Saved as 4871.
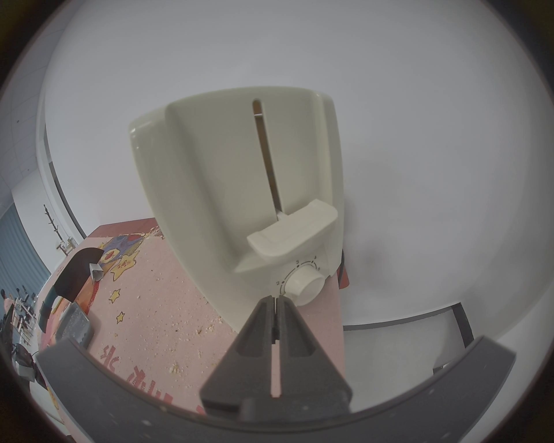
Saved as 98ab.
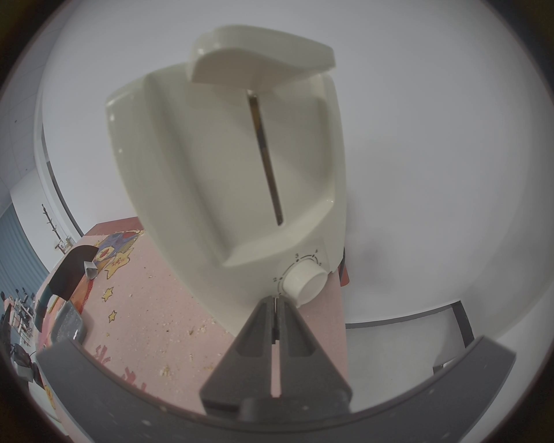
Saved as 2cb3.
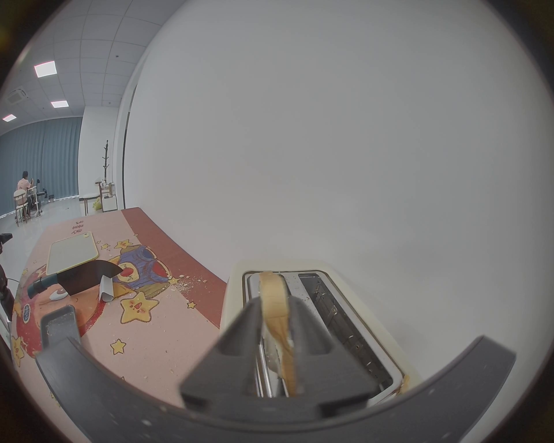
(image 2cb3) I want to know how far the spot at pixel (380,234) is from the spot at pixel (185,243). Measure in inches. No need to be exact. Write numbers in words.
Eighteen inches.

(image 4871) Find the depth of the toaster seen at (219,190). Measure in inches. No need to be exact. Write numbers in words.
Two inches.

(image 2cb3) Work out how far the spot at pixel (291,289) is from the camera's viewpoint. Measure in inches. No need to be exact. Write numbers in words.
Five inches.

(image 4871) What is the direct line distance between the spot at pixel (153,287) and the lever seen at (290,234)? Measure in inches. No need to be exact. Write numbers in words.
Nine inches.

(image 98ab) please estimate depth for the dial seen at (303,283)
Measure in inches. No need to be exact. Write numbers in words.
Three inches.

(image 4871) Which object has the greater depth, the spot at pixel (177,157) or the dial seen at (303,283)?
The dial seen at (303,283).

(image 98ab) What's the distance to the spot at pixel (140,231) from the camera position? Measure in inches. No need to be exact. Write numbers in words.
Twelve inches.

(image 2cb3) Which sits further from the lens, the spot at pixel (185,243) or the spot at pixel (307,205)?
The spot at pixel (185,243).

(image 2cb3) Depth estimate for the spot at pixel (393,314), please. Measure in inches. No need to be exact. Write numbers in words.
Six inches.

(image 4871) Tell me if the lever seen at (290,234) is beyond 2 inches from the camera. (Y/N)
Y.

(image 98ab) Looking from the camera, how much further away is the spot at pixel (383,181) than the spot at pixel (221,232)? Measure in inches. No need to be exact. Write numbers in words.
Six inches.

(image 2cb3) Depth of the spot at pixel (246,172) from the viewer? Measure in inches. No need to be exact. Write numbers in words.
Nine inches.

